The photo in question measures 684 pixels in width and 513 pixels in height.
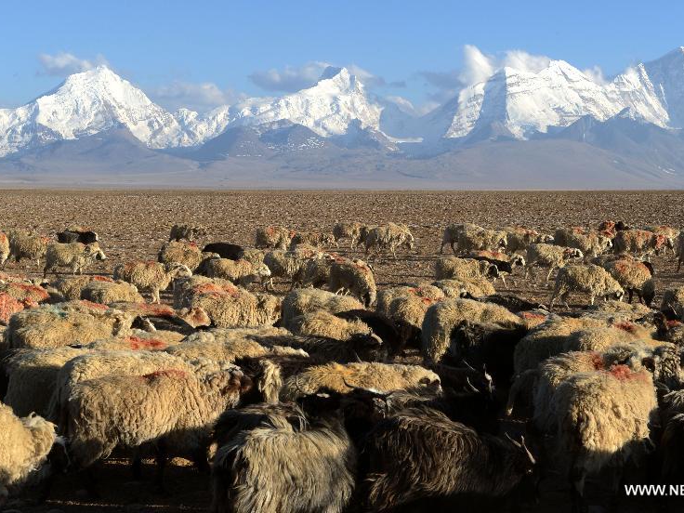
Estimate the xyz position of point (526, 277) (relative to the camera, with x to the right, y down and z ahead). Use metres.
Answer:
(4.73, 0.54, 19.39)

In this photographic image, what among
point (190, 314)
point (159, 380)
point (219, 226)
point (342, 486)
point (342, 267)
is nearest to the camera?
point (342, 486)

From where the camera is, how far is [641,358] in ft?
25.3

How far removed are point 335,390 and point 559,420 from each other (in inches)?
79.6

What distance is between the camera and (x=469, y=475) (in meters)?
5.64

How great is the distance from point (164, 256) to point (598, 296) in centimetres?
990

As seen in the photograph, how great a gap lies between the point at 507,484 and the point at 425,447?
2.50 ft

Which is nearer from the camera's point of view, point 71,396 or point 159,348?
point 71,396

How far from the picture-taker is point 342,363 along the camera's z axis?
840 cm

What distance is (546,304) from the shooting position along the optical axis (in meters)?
15.8

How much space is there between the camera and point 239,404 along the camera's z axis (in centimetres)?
686

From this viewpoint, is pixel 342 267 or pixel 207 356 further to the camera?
pixel 342 267

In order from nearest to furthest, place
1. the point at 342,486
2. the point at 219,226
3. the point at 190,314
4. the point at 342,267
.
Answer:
the point at 342,486, the point at 190,314, the point at 342,267, the point at 219,226

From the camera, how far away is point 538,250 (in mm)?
19794

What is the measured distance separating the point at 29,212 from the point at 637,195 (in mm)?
54356

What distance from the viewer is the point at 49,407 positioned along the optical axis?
6670 mm

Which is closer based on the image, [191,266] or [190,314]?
[190,314]

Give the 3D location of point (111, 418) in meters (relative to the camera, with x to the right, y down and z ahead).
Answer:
(-1.87, 1.32, 6.20)

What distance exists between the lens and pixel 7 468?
18.4 feet

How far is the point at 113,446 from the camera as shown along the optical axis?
6.25 meters

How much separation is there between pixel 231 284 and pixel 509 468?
8635mm

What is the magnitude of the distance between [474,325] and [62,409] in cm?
535

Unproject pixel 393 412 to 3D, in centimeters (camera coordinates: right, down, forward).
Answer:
(42, 128, 623)
